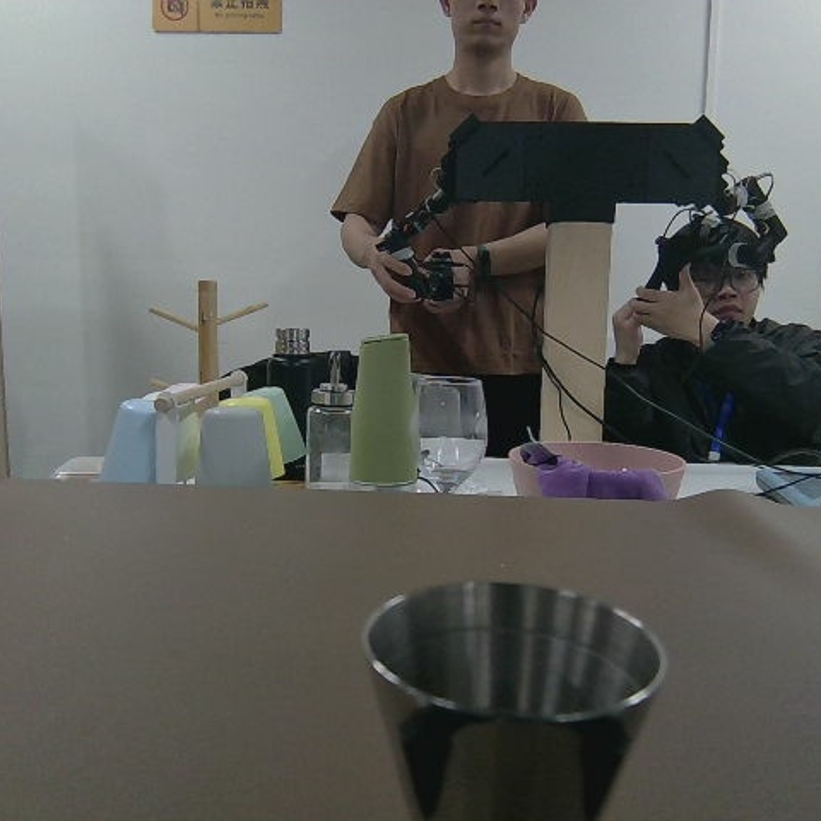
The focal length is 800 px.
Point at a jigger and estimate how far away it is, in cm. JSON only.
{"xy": [513, 688], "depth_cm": 14.0}
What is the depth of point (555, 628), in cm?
13.7
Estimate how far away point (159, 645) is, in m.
0.388
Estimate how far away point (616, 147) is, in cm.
121.6
